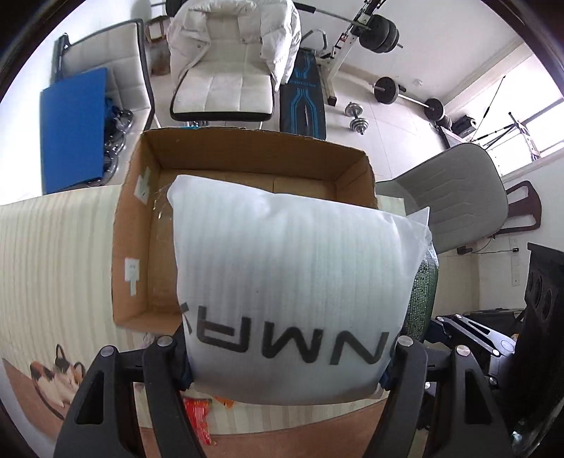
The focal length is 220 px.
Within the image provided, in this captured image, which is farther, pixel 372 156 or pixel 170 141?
pixel 372 156

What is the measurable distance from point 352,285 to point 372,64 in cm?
235.4

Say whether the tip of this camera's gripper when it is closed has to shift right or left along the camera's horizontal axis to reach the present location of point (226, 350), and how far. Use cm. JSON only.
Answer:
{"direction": "left", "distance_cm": 2.1}

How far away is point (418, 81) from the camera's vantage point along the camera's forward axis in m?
1.516

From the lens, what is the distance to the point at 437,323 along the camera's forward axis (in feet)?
0.523

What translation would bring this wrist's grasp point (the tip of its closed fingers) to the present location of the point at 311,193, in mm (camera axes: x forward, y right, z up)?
(331, 55, 134)

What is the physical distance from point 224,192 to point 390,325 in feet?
0.261

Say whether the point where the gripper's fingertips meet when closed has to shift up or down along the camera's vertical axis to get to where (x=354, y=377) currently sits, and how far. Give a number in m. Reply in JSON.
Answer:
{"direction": "down", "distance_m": 0.021}

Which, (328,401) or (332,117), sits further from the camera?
(332,117)

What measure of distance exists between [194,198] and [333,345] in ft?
0.239

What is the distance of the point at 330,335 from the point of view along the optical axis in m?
0.069

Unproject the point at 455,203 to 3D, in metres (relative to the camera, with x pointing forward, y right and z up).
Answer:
(0.706, 0.726, 0.149)

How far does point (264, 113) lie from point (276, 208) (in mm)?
918

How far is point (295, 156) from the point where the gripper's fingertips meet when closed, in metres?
0.331

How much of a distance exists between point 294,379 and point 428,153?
2348 mm

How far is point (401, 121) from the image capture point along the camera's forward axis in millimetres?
1695

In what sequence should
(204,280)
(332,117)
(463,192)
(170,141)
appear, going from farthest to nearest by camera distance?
1. (332,117)
2. (463,192)
3. (170,141)
4. (204,280)

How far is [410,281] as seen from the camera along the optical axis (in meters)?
0.073

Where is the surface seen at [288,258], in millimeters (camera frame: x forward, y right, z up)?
(70, 0, -6)

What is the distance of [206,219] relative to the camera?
0.230ft

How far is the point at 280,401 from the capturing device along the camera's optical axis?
2.77 inches

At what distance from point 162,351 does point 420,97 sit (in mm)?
2895

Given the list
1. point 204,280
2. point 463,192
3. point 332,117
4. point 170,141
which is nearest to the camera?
point 204,280

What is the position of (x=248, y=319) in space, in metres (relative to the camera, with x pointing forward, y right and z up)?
(0.067, -0.013, -0.027)

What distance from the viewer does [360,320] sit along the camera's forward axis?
0.229 feet

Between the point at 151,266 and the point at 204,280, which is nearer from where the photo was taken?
the point at 204,280

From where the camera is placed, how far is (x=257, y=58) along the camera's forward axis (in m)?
0.812
